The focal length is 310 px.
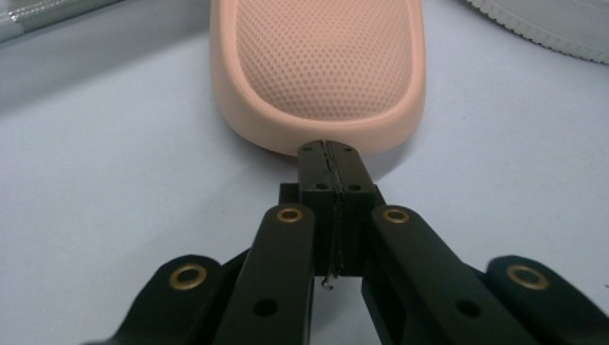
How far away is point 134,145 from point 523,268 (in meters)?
0.13

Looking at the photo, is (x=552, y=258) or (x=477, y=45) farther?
(x=477, y=45)

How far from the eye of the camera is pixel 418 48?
0.12 meters

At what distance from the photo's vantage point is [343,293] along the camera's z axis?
0.11m

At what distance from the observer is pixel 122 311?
0.10 m

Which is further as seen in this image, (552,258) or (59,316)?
(552,258)

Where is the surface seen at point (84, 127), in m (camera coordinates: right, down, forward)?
(-0.091, -0.019, 0.127)

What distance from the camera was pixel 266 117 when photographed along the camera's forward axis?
0.336 feet

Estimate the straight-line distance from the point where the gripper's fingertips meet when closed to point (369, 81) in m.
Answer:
0.04

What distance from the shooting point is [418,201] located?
12.6 cm

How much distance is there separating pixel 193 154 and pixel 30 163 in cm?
6.1

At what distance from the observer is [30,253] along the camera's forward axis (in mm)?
106

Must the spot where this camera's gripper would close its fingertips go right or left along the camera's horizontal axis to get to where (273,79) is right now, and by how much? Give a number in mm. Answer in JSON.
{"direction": "left", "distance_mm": 21}

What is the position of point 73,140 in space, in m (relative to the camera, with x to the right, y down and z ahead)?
(-0.093, -0.013, 0.125)

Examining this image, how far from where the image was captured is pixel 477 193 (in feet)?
0.43

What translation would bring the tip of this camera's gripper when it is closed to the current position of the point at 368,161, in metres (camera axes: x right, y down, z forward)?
(0.017, -0.012, 0.018)

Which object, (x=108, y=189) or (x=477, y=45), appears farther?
(x=477, y=45)

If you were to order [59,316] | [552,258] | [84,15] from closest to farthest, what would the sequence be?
[59,316], [552,258], [84,15]

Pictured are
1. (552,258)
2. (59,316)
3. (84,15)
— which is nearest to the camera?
(59,316)

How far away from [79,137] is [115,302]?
68mm

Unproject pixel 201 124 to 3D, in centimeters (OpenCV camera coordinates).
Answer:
(-4.4, -2.1, 13.3)

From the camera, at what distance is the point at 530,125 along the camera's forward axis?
14.7cm

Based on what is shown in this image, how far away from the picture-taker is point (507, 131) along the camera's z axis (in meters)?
0.14

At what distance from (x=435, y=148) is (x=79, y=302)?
0.480ft

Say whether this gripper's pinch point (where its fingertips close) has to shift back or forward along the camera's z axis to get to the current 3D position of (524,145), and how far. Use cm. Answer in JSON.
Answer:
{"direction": "forward", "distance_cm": 2.8}

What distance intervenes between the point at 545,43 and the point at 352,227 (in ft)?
0.55

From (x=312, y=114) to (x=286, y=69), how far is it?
0.02m
